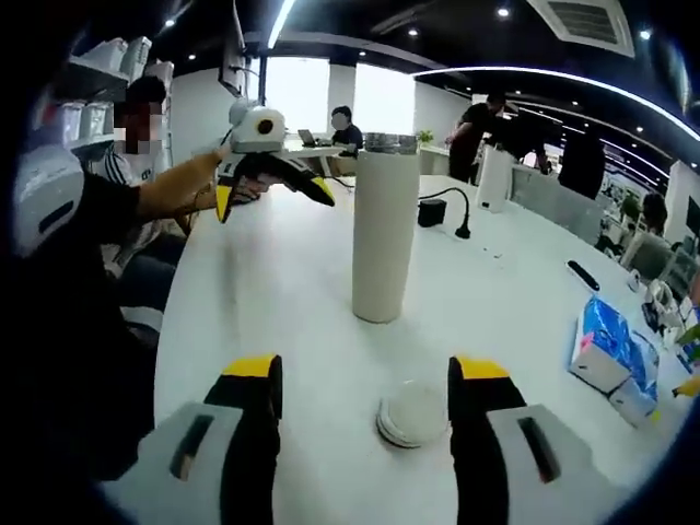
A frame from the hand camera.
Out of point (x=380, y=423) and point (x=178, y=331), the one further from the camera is point (x=178, y=331).
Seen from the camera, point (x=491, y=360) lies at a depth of 21.9cm.
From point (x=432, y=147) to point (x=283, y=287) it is 425.0cm.
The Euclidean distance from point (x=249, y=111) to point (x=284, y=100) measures 428.3cm.
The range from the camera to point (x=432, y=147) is 378.3cm.
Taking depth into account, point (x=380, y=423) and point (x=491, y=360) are 15.3cm apart.
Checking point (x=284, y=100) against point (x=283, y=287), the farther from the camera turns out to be point (x=284, y=100).
